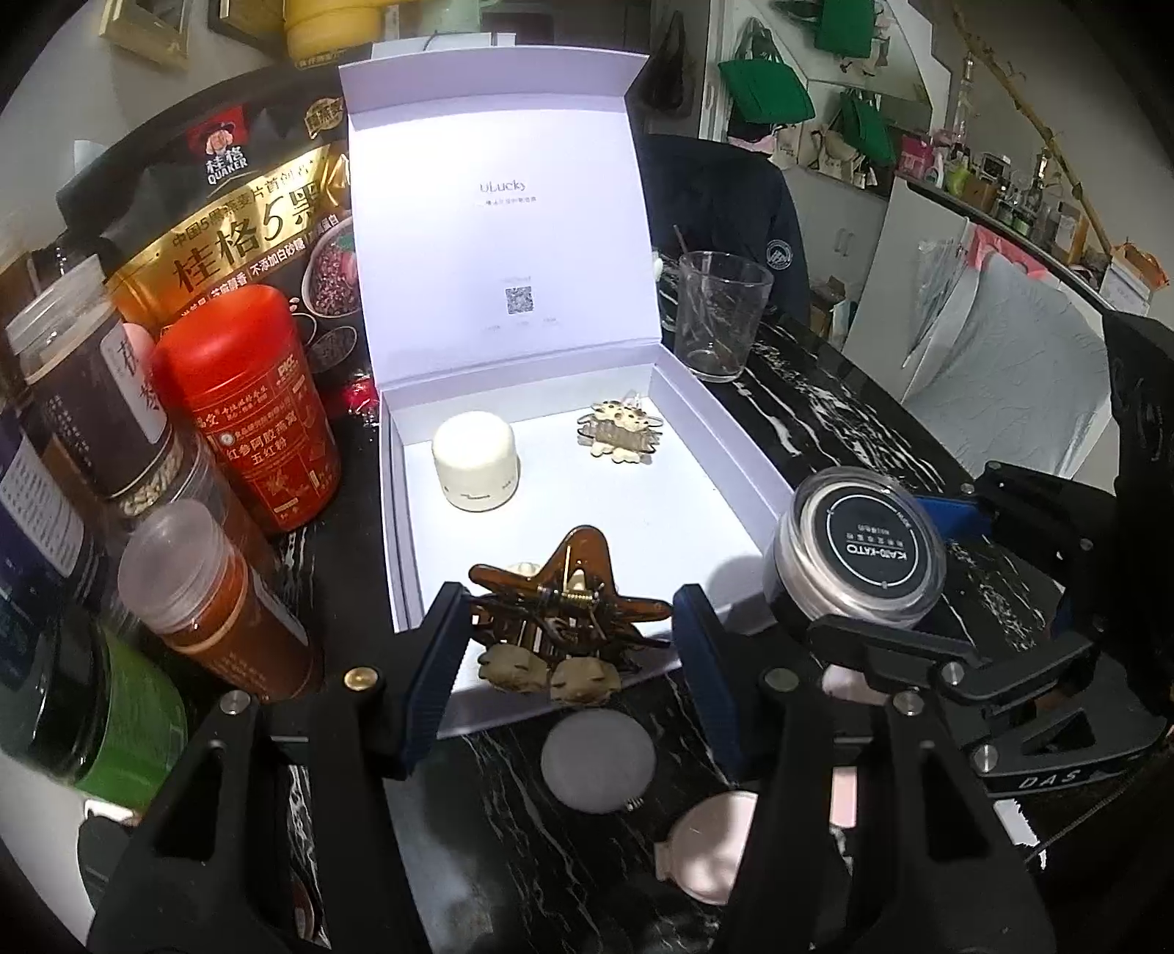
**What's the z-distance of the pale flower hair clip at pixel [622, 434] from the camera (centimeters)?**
Approximately 31.3 cm.

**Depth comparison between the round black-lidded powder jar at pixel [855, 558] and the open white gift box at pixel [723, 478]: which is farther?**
The open white gift box.

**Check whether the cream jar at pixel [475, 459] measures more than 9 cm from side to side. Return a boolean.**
False

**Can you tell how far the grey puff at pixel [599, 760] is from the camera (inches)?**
Approximately 6.3 in.

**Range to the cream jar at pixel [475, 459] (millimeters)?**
Approximately 265 mm.

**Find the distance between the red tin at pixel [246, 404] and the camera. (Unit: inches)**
Approximately 8.0 in.

